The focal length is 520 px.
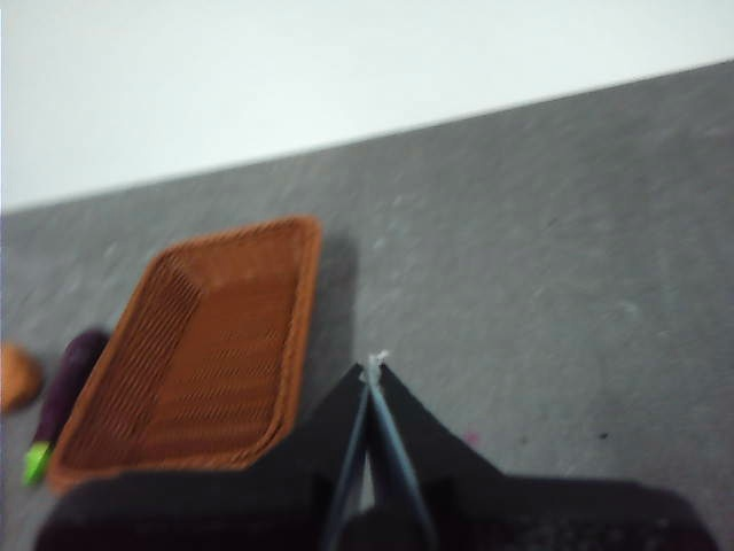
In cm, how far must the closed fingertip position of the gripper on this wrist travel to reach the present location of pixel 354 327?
35.4

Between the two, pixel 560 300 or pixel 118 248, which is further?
pixel 118 248

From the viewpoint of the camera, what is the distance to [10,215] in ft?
2.99

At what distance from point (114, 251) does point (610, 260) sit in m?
0.63

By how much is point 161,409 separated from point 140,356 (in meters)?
0.05

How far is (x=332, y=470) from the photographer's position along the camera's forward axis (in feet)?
0.26

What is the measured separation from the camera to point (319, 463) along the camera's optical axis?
81 millimetres

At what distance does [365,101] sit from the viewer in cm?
74.4

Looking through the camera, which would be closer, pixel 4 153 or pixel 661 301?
pixel 661 301

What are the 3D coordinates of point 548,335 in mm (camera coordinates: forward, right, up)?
(425, 142, -51)

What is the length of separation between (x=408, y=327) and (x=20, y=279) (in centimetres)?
59.1

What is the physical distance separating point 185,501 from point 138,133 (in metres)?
0.87

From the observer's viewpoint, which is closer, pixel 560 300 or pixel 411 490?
pixel 411 490

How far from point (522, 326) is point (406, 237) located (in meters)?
0.18

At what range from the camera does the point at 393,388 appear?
11.2 centimetres

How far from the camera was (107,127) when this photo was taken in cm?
80.8

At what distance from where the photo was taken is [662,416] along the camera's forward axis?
0.35 meters

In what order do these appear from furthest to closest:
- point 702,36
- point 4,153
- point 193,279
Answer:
point 4,153 > point 702,36 > point 193,279

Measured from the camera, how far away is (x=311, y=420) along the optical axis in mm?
95

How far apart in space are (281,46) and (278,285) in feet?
1.15

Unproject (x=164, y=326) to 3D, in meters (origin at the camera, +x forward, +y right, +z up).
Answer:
(0.528, -0.215, -0.054)

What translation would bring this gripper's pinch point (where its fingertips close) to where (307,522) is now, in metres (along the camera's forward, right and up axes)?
(-0.079, -0.007, 0.000)

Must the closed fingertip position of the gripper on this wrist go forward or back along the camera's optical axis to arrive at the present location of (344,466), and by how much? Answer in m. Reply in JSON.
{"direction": "back", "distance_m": 0.052}

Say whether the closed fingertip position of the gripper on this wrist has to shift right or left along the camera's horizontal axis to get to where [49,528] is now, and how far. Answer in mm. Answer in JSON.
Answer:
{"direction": "left", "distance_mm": 33}

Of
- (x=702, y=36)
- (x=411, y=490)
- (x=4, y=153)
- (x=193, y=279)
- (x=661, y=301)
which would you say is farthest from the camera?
(x=4, y=153)

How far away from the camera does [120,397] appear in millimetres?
454

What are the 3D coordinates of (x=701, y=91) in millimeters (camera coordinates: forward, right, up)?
(629, 394, 222)
